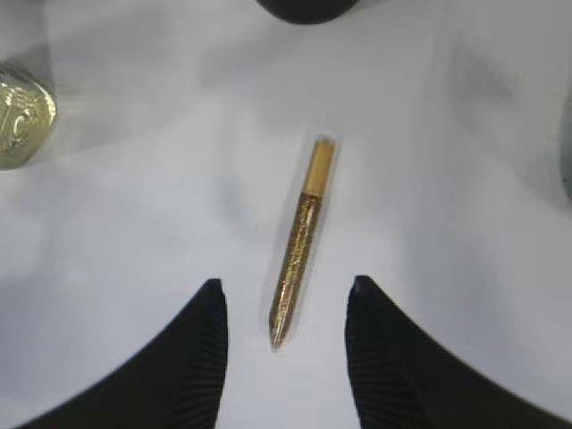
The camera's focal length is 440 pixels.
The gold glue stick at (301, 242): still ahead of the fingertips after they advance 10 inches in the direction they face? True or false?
False.
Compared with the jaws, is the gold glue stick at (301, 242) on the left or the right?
Right.
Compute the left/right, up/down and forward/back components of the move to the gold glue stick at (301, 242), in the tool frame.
Right 0.5 inches, down 2.3 inches, forward 5.0 inches.
